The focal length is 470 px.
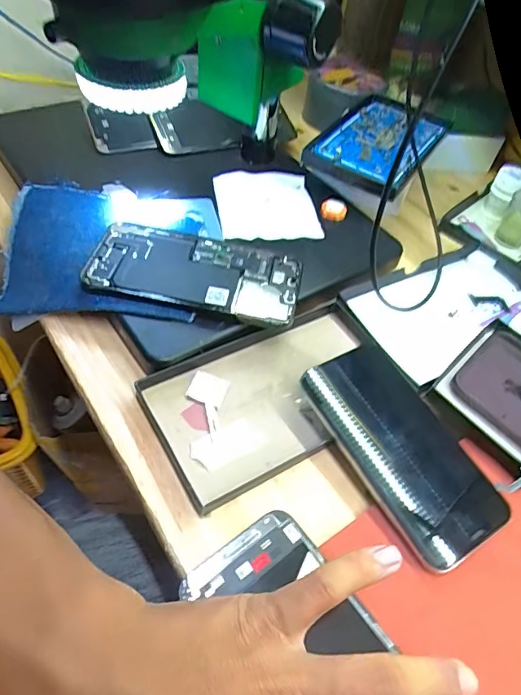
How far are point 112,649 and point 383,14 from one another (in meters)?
0.67

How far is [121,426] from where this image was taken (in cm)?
30.7

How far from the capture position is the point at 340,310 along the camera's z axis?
38.3 centimetres

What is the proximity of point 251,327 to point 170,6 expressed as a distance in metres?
0.20

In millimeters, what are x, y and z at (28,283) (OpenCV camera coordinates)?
(-183, -50, 368)

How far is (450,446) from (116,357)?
0.24 meters

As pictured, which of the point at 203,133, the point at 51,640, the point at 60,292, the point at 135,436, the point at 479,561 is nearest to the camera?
the point at 51,640

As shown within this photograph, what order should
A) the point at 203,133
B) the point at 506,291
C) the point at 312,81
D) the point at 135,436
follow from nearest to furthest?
the point at 135,436, the point at 506,291, the point at 203,133, the point at 312,81

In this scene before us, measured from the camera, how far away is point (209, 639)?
0.591ft

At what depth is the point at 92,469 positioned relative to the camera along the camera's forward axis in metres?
0.65

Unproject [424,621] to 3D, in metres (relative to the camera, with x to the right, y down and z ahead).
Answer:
(0.086, 0.144, 0.245)

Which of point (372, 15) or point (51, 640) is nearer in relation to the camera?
point (51, 640)

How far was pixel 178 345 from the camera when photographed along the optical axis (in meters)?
0.34

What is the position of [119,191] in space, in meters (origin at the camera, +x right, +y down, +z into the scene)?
(-0.125, -0.138, 0.413)

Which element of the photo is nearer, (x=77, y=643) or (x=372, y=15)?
(x=77, y=643)

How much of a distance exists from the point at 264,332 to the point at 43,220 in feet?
0.66

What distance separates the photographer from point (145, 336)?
340 millimetres

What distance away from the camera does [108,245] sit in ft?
1.19

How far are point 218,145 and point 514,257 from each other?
31.6cm

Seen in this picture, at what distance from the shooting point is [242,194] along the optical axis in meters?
0.45

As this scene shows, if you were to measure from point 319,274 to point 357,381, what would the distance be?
0.11 meters

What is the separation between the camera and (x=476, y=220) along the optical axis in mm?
486

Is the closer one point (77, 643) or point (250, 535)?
point (77, 643)
